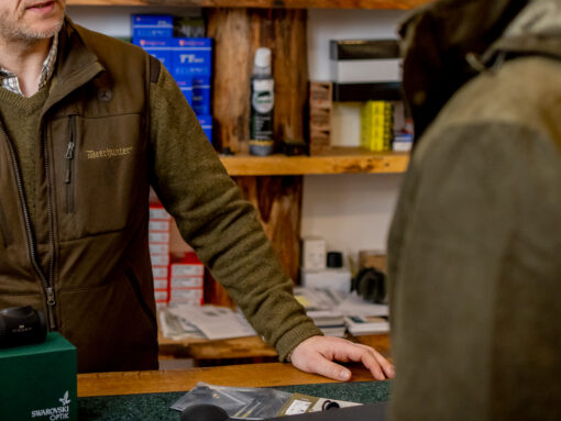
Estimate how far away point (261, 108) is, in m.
3.145
